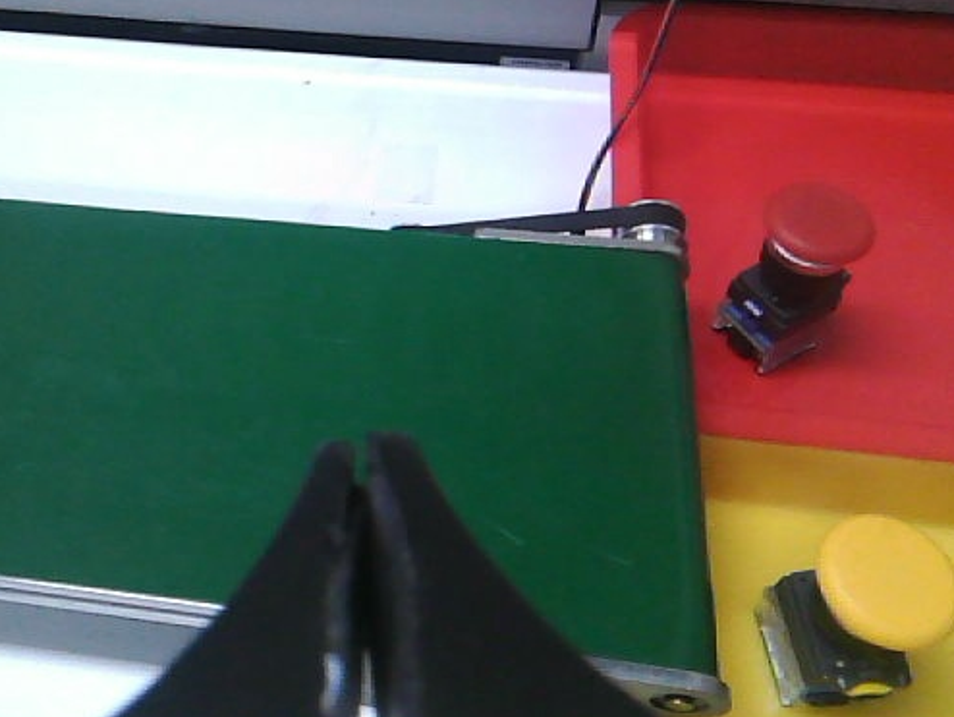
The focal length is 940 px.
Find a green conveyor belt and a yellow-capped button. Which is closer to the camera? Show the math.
Green conveyor belt: at (190, 395), depth: about 32.2 cm
Yellow-capped button: at (864, 605), depth: about 26.1 cm
Compare the depths: 26.1 < 32.2
Closer: yellow-capped button
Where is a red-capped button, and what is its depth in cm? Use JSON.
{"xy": [790, 267], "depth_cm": 34.7}
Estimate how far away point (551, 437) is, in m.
0.306
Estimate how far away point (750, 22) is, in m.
0.475
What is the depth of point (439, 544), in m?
0.086
